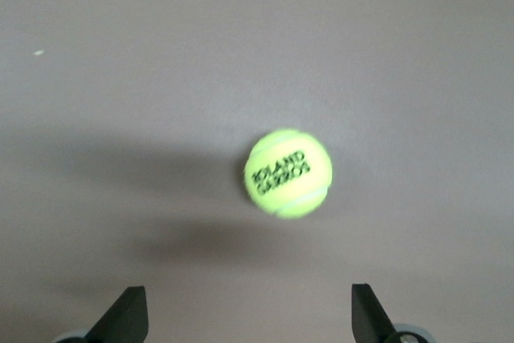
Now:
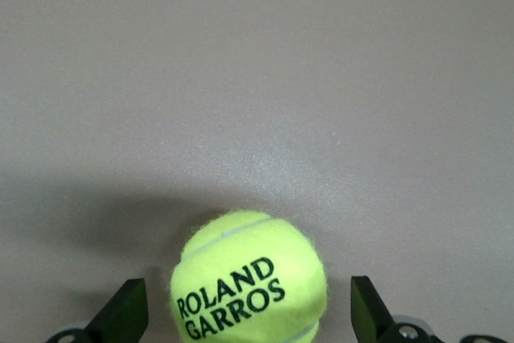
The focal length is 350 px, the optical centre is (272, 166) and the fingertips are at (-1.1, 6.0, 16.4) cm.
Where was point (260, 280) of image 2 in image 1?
[297, 162]
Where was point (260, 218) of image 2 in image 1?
[295, 132]
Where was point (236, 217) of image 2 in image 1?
[282, 132]
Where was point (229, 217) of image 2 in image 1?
[277, 133]
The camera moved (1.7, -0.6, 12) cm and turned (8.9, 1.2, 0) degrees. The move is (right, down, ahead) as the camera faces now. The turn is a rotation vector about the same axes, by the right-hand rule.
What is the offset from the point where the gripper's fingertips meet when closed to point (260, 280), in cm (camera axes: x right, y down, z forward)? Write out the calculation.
Same point in image 1: (297, 162)
Lens distortion: small
Corrected for the turn = (297, 162) rotated by (-8.9, -1.2, 0) degrees = (290, 217)
Disparity in y = 217 - 280 = -63 px
Pixels from centre = 217 - 166 = 51 px
Depth = (focal length * move down - pixels from centre * move ahead) / disparity = (350 * (-0.6) - 51 * 12) / (-63) = (-210 - 612) / (-63) = -822 / (-63) = 13.0 cm
Right of the camera = (x - centre x) * depth / focal length = (260 - 272) * 13.0 / 350 = -0.4 cm
Down from the camera = (y - centre y) * depth / focal length = (280 - 166) * 13.0 / 350 = 4.2 cm
From the fingertips = (right, down, depth) - fingertips = (-0.4, 4.2, 13.0) - (-1.1, 6.0, 16.4) = (0.7, -1.8, -3.4) cm
Would the fingertips close on that exact spot? no
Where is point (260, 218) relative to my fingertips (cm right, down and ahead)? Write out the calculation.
Same point in image 1: (295, 132)
Lens distortion: small
Corrected for the turn = (295, 132) rotated by (-8.9, -1.2, 0) degrees = (288, 187)
Disparity in y = 187 - 218 = -31 px
Pixels from centre = 187 - 166 = 21 px
Depth = (focal length * move down - pixels from centre * move ahead) / disparity = (350 * (-0.6) - 21 * 12) / (-31) = (-210 - 252) / (-31) = -462 / (-31) = 14.9 cm
Right of the camera = (x - centre x) * depth / focal length = (260 - 272) * 14.9 / 350 = -0.5 cm
Down from the camera = (y - centre y) * depth / focal length = (218 - 166) * 14.9 / 350 = 2.2 cm
From the fingertips = (right, down, depth) - fingertips = (-0.5, 2.2, 14.9) - (-1.1, 6.0, 16.4) = (0.6, -3.8, -1.5) cm
Would the fingertips close on that exact spot? no
